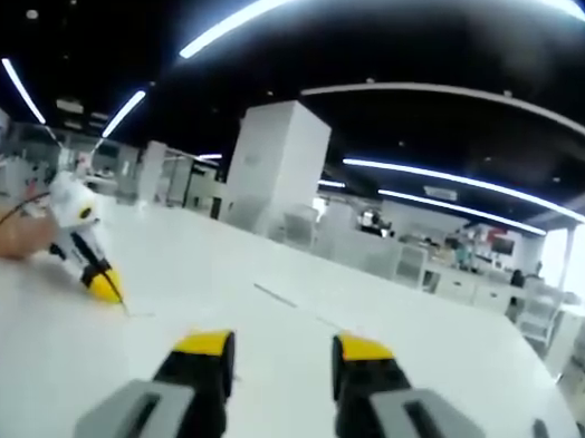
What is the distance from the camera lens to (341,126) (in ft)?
11.46

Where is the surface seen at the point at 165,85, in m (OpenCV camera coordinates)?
(-1.923, -2.111, 2.822)

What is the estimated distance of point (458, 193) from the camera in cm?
429.1

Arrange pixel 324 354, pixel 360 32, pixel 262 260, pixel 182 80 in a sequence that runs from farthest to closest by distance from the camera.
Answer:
1. pixel 182 80
2. pixel 360 32
3. pixel 262 260
4. pixel 324 354

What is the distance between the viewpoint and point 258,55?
2.21m

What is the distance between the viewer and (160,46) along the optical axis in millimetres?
1954

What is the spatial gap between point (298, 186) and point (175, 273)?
2.67 metres

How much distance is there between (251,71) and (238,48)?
1.448 feet

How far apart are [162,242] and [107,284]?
0.40 m

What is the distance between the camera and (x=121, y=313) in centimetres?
21.7

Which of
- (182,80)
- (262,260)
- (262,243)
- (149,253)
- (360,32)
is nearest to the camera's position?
(149,253)

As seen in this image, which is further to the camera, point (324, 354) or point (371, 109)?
point (371, 109)

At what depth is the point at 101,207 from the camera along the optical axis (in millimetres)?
839

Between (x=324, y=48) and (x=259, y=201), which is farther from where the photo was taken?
(x=259, y=201)

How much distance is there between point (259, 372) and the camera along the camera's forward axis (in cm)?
20.7

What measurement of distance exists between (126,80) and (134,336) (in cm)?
415.4

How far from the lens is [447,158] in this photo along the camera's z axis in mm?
3396

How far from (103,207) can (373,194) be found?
4728 millimetres

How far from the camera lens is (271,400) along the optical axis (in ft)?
0.55

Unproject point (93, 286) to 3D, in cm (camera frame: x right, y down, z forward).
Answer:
(-27.3, 9.3, 22.7)

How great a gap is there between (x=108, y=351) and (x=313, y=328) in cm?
29.2

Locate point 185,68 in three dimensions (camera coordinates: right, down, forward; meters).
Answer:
(-1.403, -2.068, 2.462)

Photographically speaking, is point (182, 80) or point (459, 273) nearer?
point (459, 273)
